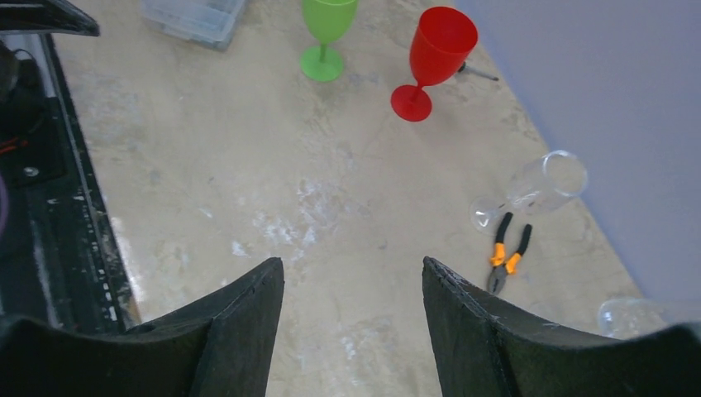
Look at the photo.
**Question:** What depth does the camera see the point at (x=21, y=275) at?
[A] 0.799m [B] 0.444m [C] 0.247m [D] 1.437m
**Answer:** [B] 0.444m

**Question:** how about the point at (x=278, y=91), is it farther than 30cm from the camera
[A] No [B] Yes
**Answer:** [B] Yes

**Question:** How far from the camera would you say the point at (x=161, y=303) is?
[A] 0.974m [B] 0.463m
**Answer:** [B] 0.463m

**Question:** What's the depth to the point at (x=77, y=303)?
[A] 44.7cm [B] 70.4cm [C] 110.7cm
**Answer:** [A] 44.7cm

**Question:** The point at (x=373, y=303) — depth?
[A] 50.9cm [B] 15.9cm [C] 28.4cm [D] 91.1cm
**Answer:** [A] 50.9cm

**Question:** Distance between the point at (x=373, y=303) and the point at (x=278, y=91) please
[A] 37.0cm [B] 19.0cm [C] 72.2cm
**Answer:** [A] 37.0cm

